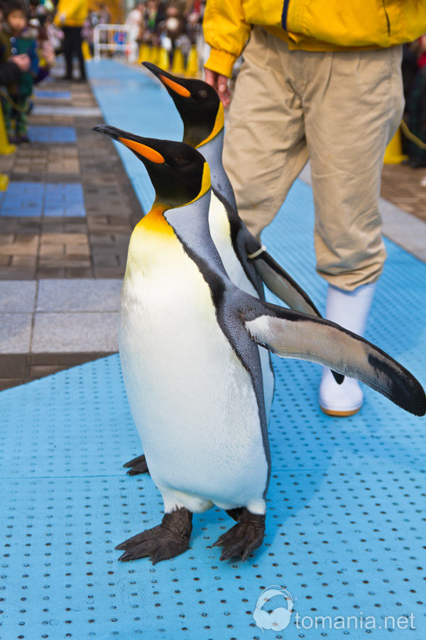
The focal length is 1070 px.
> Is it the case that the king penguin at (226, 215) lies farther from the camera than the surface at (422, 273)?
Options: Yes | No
No
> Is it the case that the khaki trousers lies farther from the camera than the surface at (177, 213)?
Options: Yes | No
Yes
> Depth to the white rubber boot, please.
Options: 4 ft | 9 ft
9 ft
